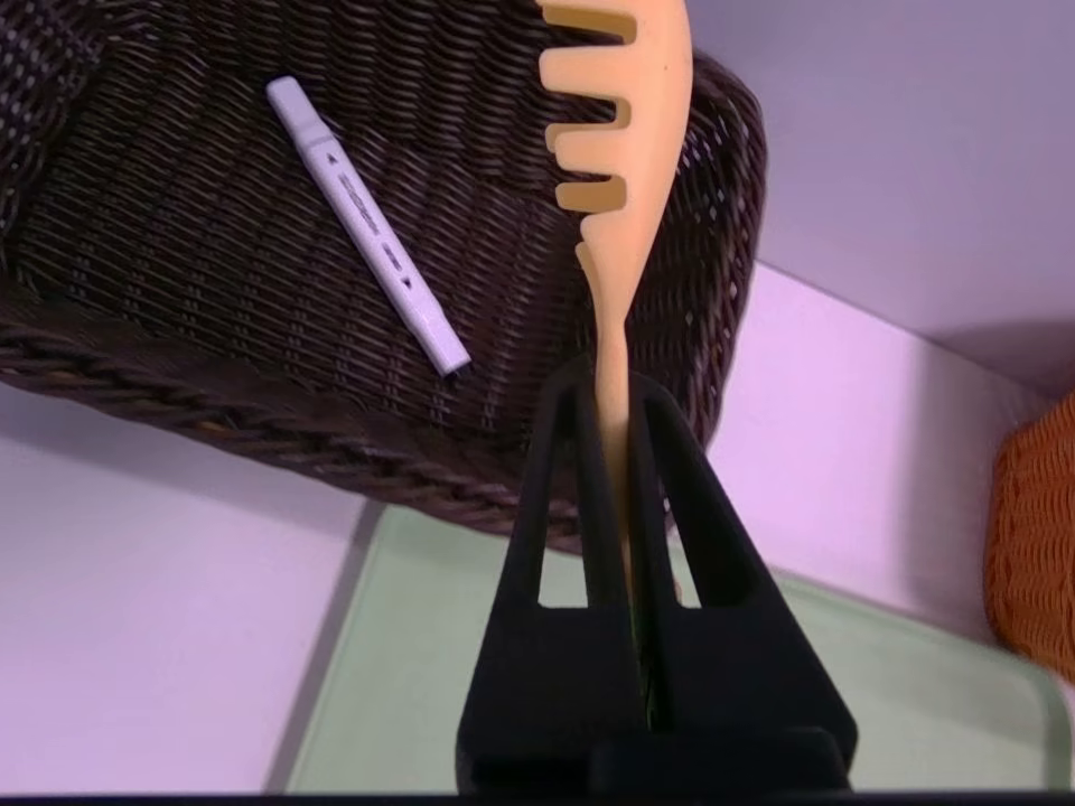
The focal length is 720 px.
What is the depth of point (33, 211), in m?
0.279
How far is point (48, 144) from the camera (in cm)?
28.6
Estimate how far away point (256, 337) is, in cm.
29.8
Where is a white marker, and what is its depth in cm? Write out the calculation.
Location: (367, 224)
Opposite edges: (275, 78), (456, 370)
Apparent span = √((456 - 275)² + (370 - 78)²) = 344 px
True span ≈ 14.8 cm
Depth = focal length × true span / apparent span = 720 × 14.8 / 344 = 31.0 cm
